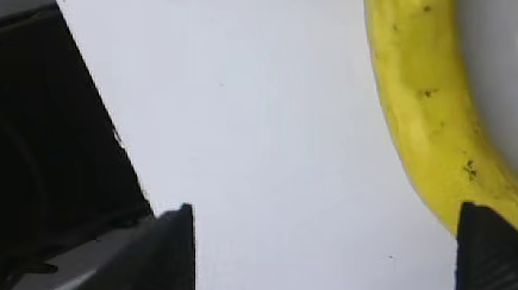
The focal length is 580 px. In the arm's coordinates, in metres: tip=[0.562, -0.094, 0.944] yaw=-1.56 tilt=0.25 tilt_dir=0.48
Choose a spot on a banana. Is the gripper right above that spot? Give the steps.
Banana: at (420, 62)
Spot straight below the gripper: (351, 118)
Gap right in the image ~ 0.025 m
Gap up in the image ~ 0.029 m
Image right, in the arm's axes = (cos(yaw), sin(yaw)) = (cos(-1.56), sin(-1.56)) = (0.011, -1.000)
Image up, in the arm's axes = (-sin(yaw), cos(yaw)) = (1.000, 0.011)
Move = gap right * image right + gap up * image up = 0.025 * (0.011, -1.000) + 0.029 * (1.000, 0.011) = (0.029, -0.025) m
Goal = tip + move = (0.562, -0.094) + (0.029, -0.025) = (0.591, -0.119) m
Length of the move = sqrt(0.029**2 + (-0.025)**2) = 0.038 m
Lined up (within 0.02 m)? 0.038 >= 0.02, so no
